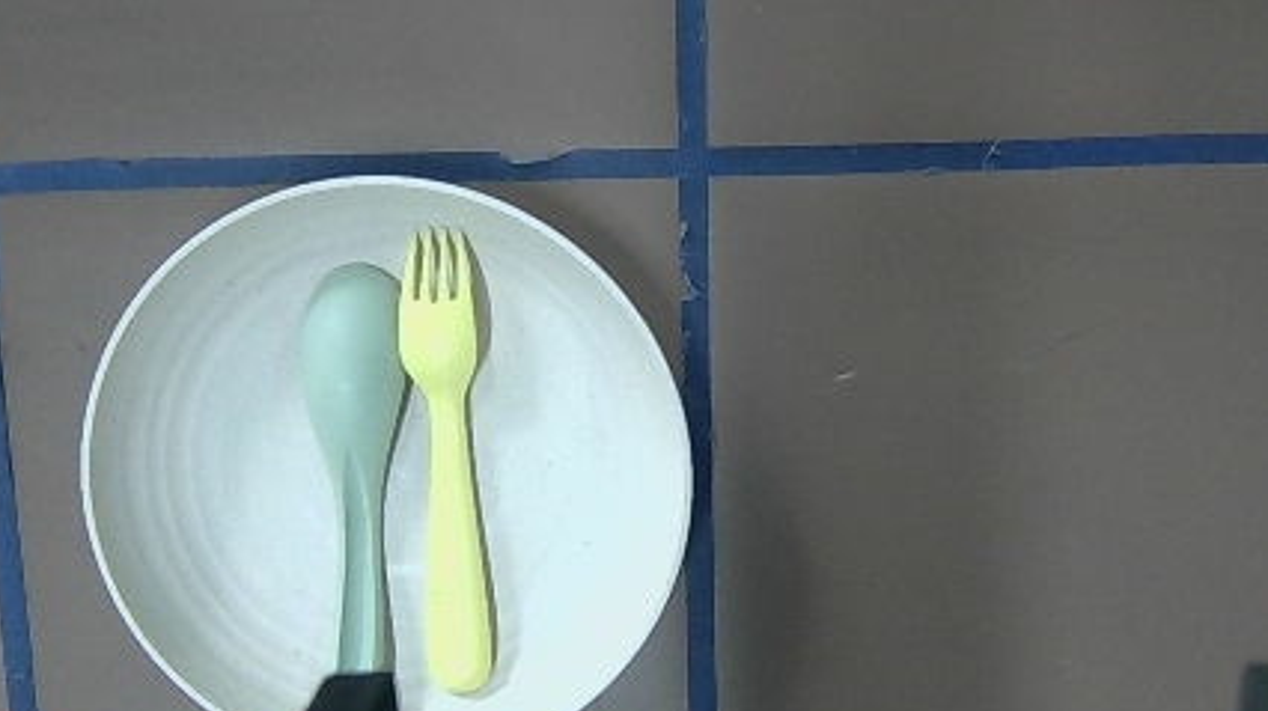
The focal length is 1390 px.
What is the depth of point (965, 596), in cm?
48.6
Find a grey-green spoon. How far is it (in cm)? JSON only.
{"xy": [349, 331], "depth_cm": 45.4}
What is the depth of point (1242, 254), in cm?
46.9
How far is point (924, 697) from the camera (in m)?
0.491
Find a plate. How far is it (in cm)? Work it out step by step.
Position in the image: (209, 516)
Edges: (84, 419), (689, 520)
Span in the image = √((689 − 84)² + (520 − 419)²) = 613 px
Actual span ≈ 19.7 cm
Distance from the camera = focal length × actual span ÷ span in the image = 1390 × 19.7 ÷ 613 = 44.7 cm
